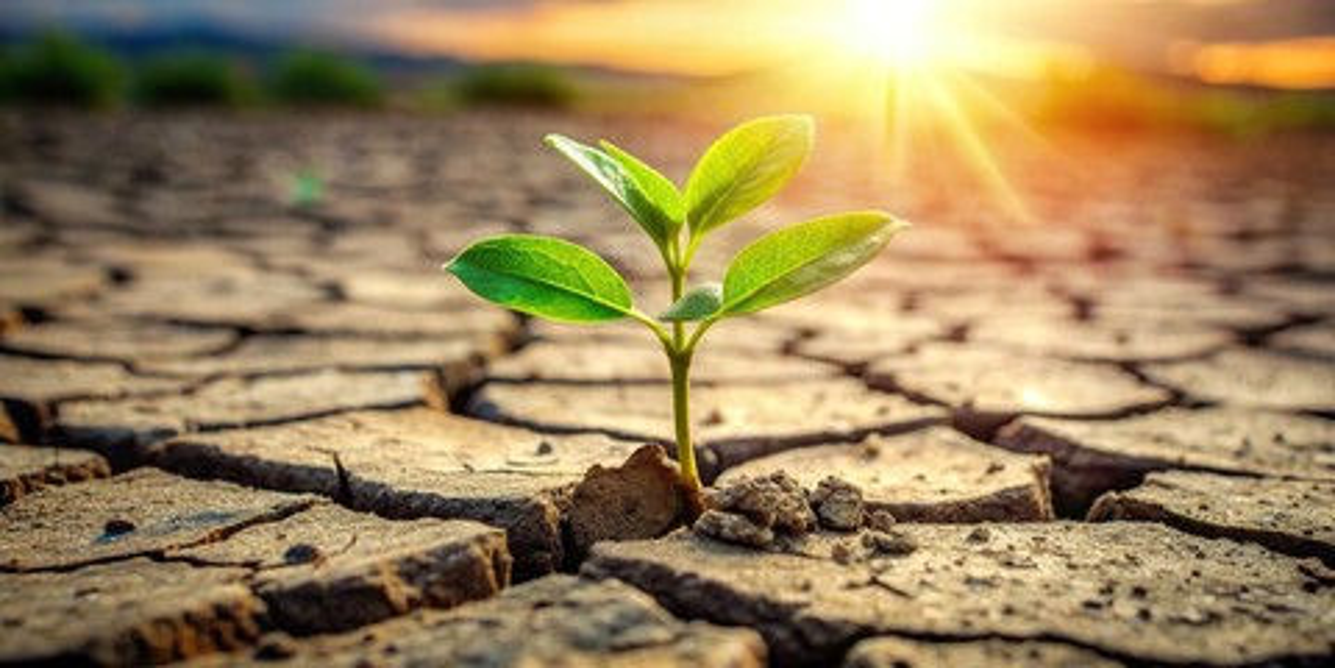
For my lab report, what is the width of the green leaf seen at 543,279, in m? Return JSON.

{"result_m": 0.020}

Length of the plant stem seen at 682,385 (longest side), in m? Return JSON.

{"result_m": 0.068}

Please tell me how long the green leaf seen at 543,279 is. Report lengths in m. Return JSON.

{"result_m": 0.047}

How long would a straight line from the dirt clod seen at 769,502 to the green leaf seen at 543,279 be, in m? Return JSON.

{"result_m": 0.084}

